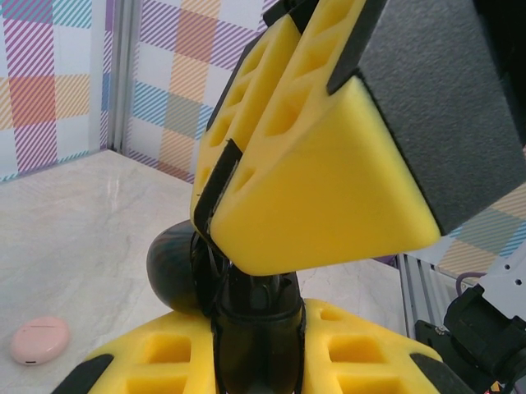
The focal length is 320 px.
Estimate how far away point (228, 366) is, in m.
0.067
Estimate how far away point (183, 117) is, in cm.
76.6
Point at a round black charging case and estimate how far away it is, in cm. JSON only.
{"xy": [174, 267], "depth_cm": 6.8}
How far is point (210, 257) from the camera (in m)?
0.075
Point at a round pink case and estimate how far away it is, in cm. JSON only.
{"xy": [39, 340], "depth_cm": 31.7}
